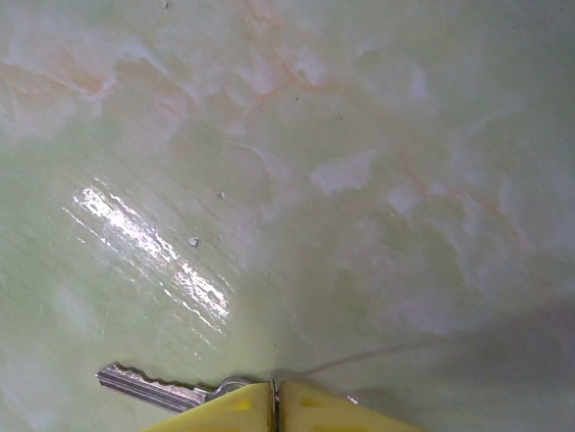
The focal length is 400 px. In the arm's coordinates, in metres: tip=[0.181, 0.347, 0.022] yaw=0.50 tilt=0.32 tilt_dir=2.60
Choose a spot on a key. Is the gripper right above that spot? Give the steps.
Key: at (173, 397)
Spot straight below the gripper: (281, 381)
Offset right in the picture ~ -0.030 m
Offset up in the picture ~ -0.007 m
Picture right, in the arm's axes = (cos(yaw), sin(yaw)) = (cos(0.50), sin(0.50)) = (0.878, 0.479)
Picture up, in the arm's axes = (-sin(yaw), cos(yaw)) = (-0.479, 0.878)
Move = offset right * picture right + offset up * picture up = -0.030 * (0.878, 0.479) + (-0.007) * (-0.479, 0.878) = (-0.023, -0.021) m
Target = tip + move = (0.181, 0.347) + (-0.023, -0.021) = (0.158, 0.326) m
Distance to move = sqrt((-0.023)**2 + (-0.021)**2) = 0.031 m
Lined up (within 0.02 m)? 0.031 >= 0.02, so no
